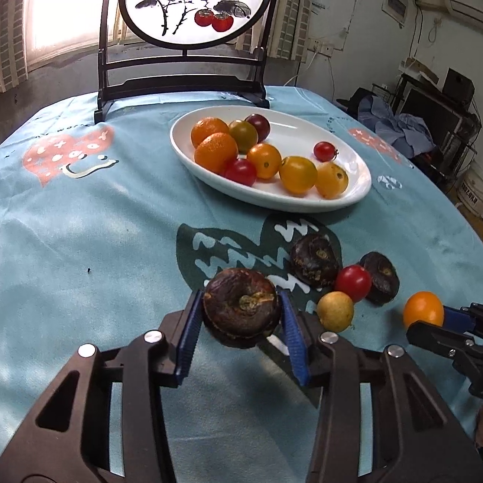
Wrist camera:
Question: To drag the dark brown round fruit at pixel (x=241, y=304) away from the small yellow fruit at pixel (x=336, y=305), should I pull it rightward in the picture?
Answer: no

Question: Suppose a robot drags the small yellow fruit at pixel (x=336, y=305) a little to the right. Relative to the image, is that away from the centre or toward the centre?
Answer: away from the centre

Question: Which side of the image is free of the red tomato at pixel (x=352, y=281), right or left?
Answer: left

